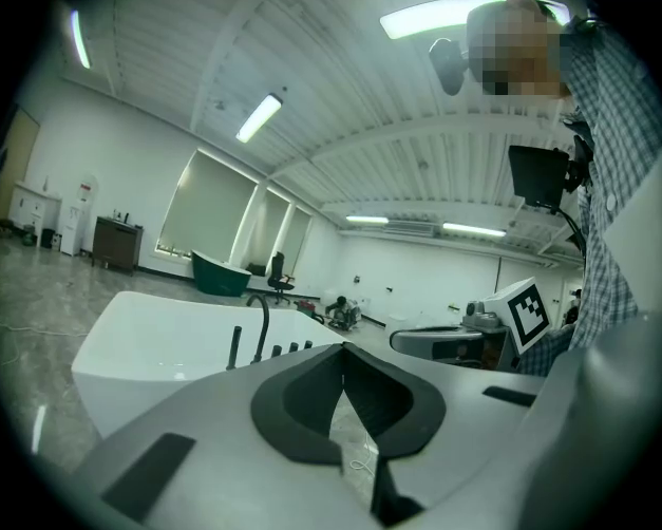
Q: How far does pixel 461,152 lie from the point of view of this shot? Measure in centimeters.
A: 140.8 cm.
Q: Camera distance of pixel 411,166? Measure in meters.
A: 2.078 m.
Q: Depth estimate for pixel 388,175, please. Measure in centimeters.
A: 253.8 cm.
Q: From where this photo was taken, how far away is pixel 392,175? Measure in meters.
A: 2.491 m.
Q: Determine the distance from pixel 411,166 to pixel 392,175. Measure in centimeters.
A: 44.7 cm.
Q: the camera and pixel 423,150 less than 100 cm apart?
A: No.
